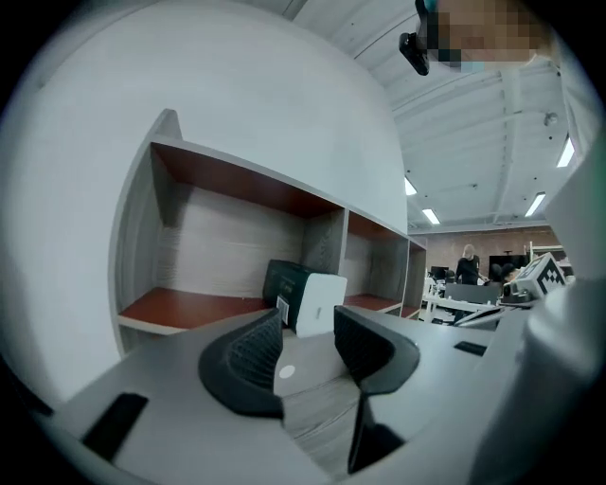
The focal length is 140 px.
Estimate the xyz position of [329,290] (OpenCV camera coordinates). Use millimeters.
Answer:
(33, 67, 186)

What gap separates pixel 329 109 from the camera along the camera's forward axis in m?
0.413

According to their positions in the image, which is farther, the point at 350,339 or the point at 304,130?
the point at 304,130

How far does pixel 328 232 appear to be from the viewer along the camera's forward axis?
273mm

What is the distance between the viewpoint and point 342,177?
1.404 feet

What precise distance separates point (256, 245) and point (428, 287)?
9.430 ft

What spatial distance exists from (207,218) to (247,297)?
0.582ft

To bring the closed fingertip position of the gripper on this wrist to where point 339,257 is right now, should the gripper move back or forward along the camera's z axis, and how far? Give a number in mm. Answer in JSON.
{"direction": "forward", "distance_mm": 127}

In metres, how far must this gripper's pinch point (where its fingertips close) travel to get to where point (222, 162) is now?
0.187

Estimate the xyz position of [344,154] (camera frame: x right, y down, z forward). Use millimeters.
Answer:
(137, -296, 440)

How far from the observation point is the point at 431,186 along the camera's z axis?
196.2 cm

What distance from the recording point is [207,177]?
0.188 m

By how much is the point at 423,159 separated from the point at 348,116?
1.857 m

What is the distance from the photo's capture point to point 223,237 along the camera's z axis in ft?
0.840

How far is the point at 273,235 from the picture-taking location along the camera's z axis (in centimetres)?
31.0

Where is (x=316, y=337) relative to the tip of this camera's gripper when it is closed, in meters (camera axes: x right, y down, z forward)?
(0.028, 0.228, 0.256)

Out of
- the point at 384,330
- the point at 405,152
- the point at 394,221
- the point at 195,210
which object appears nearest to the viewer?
the point at 384,330

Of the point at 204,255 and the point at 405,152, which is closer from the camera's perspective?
the point at 204,255

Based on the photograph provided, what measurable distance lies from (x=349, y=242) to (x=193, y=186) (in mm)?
424

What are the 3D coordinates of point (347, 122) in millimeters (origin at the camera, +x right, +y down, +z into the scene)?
(171, -474, 465)

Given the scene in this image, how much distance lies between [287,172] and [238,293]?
0.963 feet

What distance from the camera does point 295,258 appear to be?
1.115 feet

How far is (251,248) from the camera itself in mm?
284

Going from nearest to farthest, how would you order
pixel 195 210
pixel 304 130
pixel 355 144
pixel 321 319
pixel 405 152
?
1. pixel 321 319
2. pixel 195 210
3. pixel 304 130
4. pixel 355 144
5. pixel 405 152

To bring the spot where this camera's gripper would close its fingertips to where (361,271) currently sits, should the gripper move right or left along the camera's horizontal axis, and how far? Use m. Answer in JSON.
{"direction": "right", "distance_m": 0.187}

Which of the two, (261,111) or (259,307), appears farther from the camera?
(261,111)

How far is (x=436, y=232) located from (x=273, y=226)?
16.254 ft
